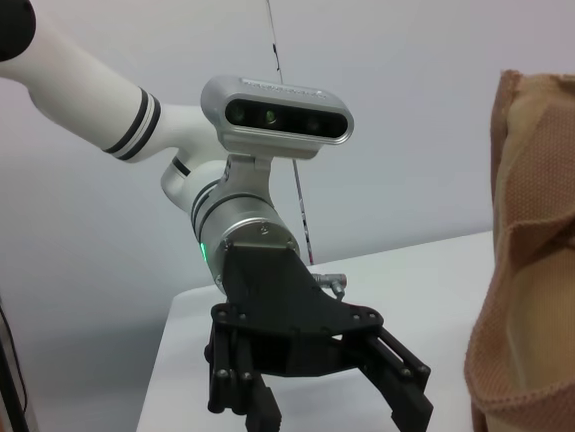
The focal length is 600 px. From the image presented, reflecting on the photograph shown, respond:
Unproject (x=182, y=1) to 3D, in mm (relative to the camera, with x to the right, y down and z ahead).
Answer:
(-131, -267, 761)

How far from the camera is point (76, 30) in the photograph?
75.4cm

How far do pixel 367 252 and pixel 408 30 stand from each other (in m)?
0.299

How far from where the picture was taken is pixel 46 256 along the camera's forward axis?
2.610 feet

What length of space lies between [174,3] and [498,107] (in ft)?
1.625

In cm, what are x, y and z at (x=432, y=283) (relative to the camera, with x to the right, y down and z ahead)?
(16.6, 7.8, 69.7)

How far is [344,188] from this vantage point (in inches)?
32.44

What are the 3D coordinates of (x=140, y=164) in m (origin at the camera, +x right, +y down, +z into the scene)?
(-0.190, -0.067, 0.784)

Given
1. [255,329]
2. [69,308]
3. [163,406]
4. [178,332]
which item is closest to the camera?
[255,329]

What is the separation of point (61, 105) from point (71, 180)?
0.326m

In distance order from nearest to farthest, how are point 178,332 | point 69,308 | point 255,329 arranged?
point 255,329
point 178,332
point 69,308

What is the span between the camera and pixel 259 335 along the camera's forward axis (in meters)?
0.301

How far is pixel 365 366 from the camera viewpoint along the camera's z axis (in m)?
0.325

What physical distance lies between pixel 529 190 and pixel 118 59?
22.75 inches

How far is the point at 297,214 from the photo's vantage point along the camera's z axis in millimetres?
825

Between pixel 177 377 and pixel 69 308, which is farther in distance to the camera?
pixel 69 308

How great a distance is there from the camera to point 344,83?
79.8cm

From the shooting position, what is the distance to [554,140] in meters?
0.341

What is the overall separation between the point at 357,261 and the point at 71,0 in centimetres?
48.8

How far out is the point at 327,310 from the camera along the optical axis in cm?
32.6

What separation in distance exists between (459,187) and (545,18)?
0.243 meters

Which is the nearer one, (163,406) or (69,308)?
(163,406)

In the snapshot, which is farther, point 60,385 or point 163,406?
point 60,385
